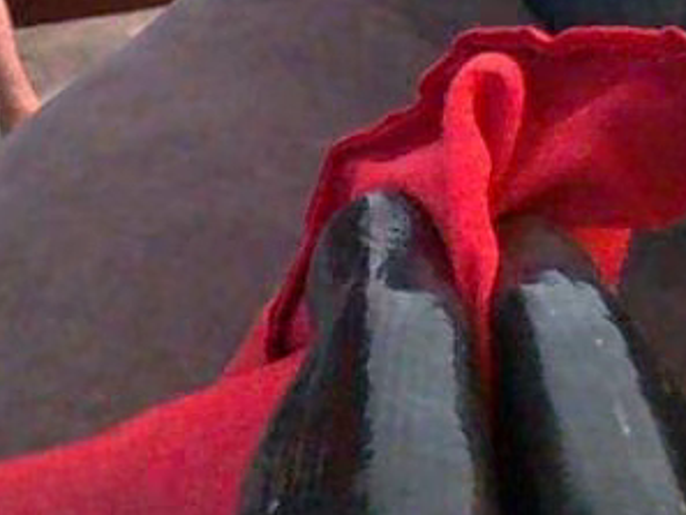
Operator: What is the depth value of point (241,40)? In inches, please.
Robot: 21.7
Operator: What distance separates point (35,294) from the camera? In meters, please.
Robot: 0.416
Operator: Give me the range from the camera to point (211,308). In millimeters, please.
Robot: 423
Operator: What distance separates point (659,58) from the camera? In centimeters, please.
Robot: 9.5
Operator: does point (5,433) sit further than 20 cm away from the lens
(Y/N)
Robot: Y
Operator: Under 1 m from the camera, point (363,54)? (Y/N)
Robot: Y
